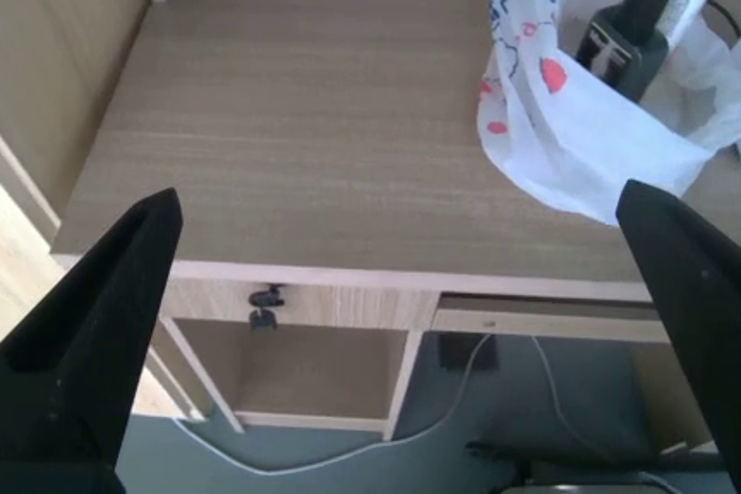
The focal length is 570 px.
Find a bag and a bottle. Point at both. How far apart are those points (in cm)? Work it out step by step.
Bag: at (575, 141), depth ~ 43.1 cm
Bottle: at (625, 45), depth ~ 44.7 cm
Offset in the image plane ~ 9.2 cm
Depth offset = 44.7 - 43.1 = 1.6 cm
Distance = sqrt(offset in the image plane**2 + depth offset**2) = sqrt(9.2**2 + 1.6**2) = 9.3 cm
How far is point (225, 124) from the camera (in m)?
0.518
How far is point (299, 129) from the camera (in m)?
0.517
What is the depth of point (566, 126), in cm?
43.1
